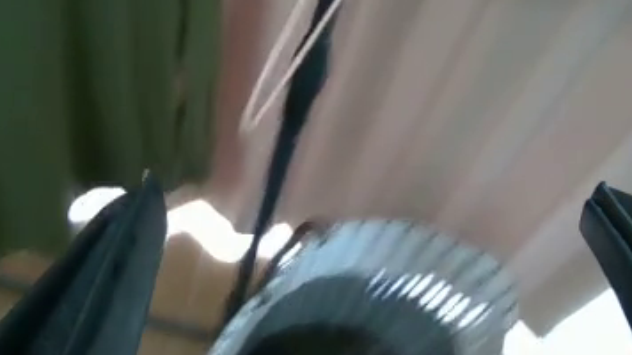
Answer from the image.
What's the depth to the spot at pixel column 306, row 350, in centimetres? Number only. 103.6
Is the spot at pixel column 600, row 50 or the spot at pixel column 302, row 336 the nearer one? spot at pixel column 600, row 50
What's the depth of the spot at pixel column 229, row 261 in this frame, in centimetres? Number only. 116.3
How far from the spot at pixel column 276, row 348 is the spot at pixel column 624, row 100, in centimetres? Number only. 69.0
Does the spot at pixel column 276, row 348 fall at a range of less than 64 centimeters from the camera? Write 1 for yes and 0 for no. 0
